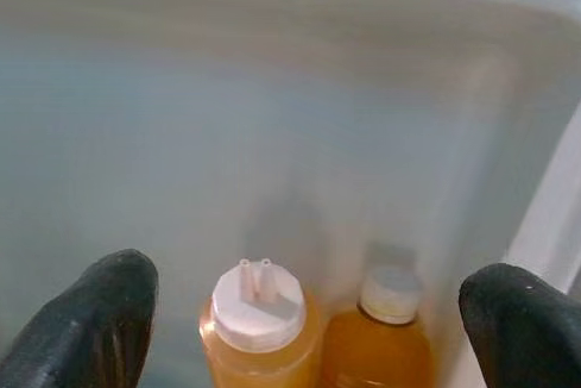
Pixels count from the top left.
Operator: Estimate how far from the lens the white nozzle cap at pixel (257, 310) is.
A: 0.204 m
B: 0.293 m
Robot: A: 0.204 m
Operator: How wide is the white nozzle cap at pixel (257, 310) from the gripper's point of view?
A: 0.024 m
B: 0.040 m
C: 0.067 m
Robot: B: 0.040 m
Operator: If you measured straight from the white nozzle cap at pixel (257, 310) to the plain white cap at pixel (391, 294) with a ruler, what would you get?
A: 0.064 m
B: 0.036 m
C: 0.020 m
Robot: A: 0.064 m
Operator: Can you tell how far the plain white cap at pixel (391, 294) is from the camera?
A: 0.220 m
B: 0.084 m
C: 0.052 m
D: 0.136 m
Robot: A: 0.220 m
